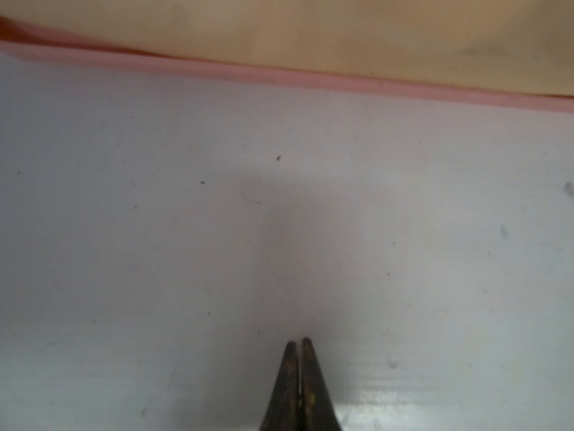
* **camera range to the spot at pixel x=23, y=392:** 9.5 cm.
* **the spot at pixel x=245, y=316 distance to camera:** 9.9 cm.
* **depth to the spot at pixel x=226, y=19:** 9.2 cm.
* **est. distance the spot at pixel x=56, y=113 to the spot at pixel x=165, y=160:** 4.6 cm.
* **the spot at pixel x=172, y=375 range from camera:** 9.7 cm.
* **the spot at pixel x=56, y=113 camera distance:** 9.9 cm.
